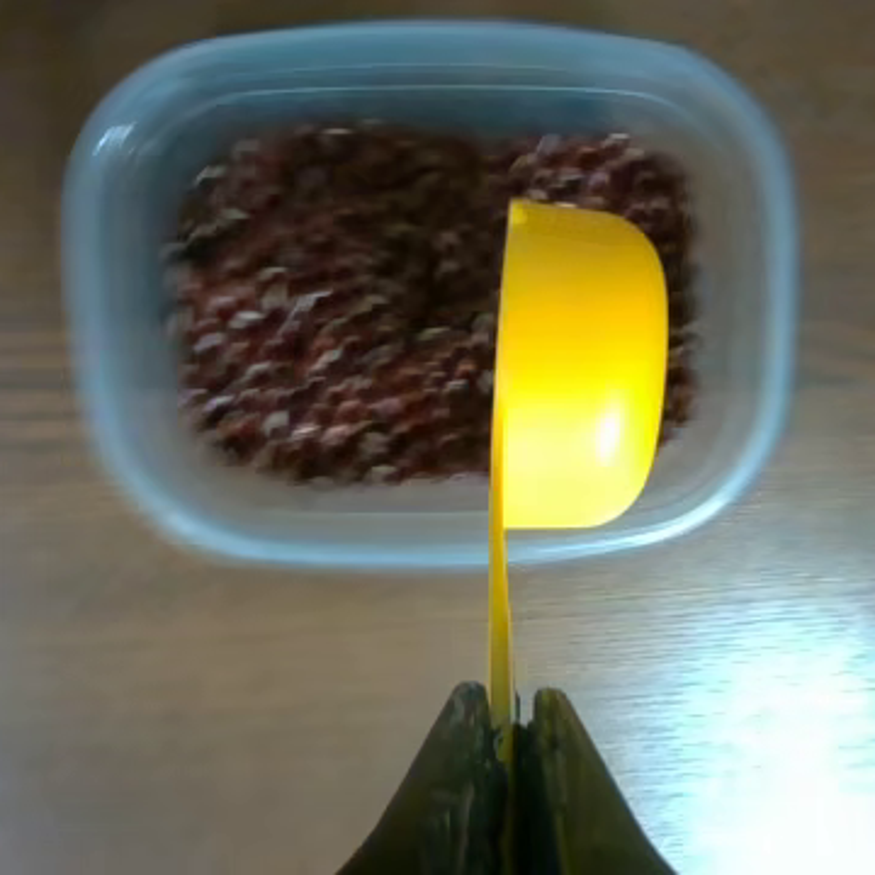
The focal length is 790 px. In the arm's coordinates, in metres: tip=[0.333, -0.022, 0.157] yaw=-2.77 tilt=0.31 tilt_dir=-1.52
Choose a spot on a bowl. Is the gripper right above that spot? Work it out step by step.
Bowl: at (470, 76)
Spot straight below the gripper: (472, 478)
Offset right in the image: about 0.000 m
Offset up in the image: about 0.123 m
Image right, in the arm's axes = (cos(yaw), sin(yaw)) = (cos(-2.77), sin(-2.77)) = (-0.932, -0.363)
Image up, in the arm's axes = (-sin(yaw), cos(yaw)) = (0.363, -0.932)
Move = offset right * image right + offset up * image up = 0.000 * (-0.932, -0.363) + 0.123 * (0.363, -0.932) = (0.045, -0.115) m
Target = tip + move = (0.333, -0.022) + (0.045, -0.115) = (0.378, -0.137) m
Length of the move = sqrt(0.045^2 + (-0.115)^2) = 0.123 m
Lined up (within 0.02 m)? 0.123 >= 0.02, so no
